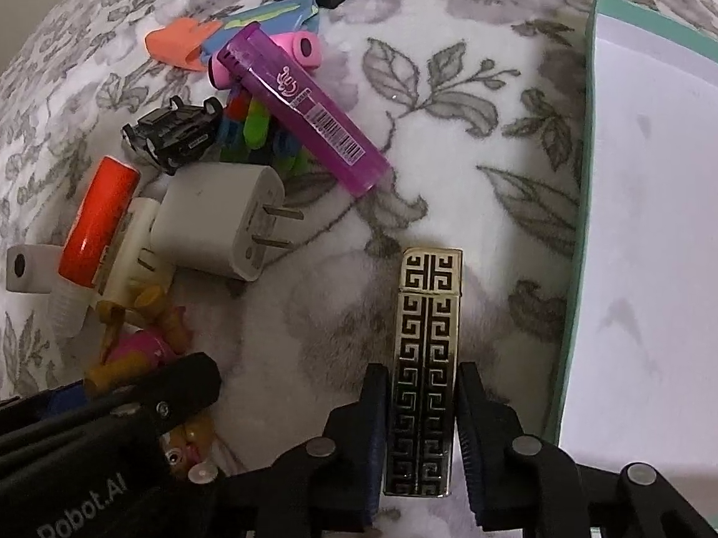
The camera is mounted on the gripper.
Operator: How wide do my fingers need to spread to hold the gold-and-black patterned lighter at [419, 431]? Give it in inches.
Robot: 0.7
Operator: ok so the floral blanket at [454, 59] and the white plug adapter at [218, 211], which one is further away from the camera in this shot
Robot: floral blanket
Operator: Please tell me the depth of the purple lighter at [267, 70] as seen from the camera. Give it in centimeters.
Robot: 11.4
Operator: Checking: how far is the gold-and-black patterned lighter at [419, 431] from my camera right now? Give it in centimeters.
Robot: 10.8
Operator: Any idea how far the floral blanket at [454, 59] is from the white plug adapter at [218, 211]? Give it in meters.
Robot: 0.130
